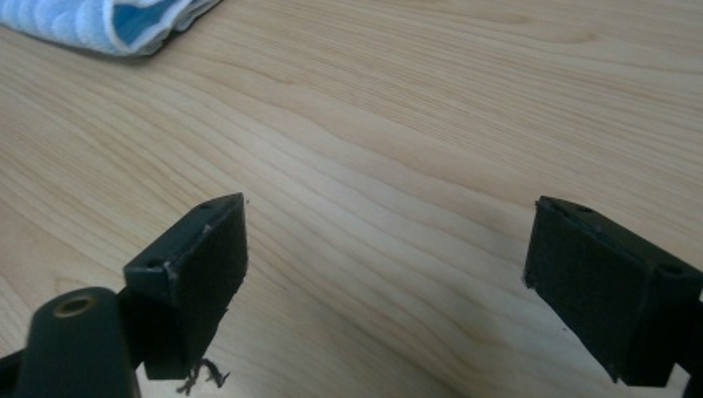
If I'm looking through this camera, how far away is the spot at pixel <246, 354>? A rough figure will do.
about 12 cm
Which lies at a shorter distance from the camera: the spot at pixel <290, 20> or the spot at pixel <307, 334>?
the spot at pixel <307, 334>
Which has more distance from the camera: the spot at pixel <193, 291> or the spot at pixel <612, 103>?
the spot at pixel <612, 103>
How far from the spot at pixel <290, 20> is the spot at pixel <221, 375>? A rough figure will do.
about 19 cm
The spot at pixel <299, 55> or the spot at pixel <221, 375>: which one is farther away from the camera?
the spot at pixel <299, 55>
